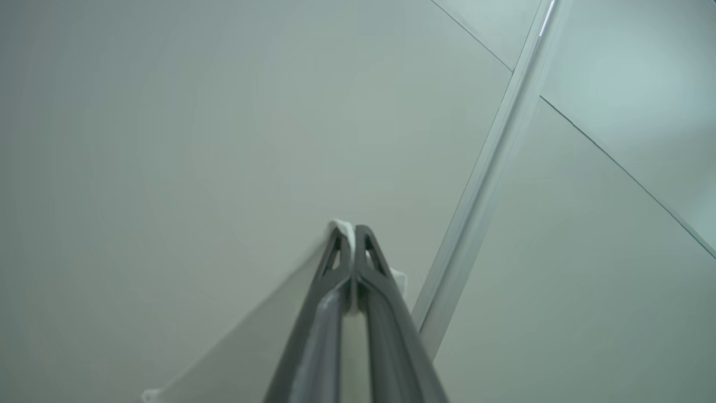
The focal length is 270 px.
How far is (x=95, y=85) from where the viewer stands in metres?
0.297

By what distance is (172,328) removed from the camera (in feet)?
1.056

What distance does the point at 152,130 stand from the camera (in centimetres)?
31.7

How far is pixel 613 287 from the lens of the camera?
2.036ft

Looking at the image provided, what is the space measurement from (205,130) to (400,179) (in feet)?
0.920

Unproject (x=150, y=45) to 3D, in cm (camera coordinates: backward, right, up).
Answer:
(-31.6, -25.0, 20.4)

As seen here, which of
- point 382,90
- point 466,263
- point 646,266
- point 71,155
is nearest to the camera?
point 71,155

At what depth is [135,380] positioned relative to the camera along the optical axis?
30.6 centimetres

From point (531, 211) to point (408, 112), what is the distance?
317 millimetres

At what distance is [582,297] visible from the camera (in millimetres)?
584

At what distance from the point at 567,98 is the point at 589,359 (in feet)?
1.880

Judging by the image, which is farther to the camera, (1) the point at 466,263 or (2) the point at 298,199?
(1) the point at 466,263

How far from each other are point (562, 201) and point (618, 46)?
1.228 ft

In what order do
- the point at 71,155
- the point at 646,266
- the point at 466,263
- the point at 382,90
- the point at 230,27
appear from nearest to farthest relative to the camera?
the point at 71,155
the point at 230,27
the point at 382,90
the point at 466,263
the point at 646,266

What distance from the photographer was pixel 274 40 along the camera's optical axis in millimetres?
363

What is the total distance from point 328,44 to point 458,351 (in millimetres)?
536

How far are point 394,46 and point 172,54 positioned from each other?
1.011 feet

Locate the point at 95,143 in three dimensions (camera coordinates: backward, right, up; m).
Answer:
(-0.296, -0.298, 0.081)

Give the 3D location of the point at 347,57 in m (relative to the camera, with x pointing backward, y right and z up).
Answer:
(-0.399, -0.017, 0.231)

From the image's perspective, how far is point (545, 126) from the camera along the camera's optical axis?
539mm

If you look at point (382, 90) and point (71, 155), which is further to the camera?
point (382, 90)

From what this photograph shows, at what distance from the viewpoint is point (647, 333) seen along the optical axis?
0.666 metres
